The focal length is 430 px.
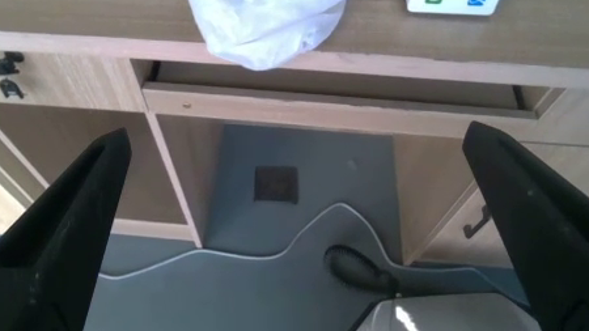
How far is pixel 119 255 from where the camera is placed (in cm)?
104.1

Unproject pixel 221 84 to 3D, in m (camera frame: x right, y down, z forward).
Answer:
(-0.098, -0.107, 0.565)

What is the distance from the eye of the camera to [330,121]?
58.7 centimetres

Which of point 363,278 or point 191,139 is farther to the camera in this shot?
point 363,278

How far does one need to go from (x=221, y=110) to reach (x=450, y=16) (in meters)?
0.30

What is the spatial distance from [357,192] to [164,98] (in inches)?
28.26

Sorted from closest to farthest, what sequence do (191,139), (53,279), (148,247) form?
(53,279)
(191,139)
(148,247)

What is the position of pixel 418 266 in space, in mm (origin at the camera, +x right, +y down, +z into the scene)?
(293, 243, 1081)

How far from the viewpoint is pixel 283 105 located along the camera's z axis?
55.8 cm

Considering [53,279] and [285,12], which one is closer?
[53,279]

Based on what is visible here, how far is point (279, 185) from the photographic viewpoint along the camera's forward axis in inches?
46.03

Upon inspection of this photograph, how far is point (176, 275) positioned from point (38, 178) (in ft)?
1.29

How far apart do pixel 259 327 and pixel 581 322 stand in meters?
0.96

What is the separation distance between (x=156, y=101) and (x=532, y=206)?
0.53 metres

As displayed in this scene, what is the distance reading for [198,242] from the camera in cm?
103.4

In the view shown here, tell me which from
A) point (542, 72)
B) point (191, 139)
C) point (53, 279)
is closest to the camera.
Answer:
point (53, 279)

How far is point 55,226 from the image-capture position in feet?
0.29

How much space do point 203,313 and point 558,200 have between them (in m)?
0.98

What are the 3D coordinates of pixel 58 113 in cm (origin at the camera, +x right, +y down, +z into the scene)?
(-47.4, -10.4, 82.3)

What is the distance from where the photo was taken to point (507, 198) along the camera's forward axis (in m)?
0.12

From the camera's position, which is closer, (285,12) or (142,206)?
(285,12)

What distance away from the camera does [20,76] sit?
521mm

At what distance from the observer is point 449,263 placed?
1086mm
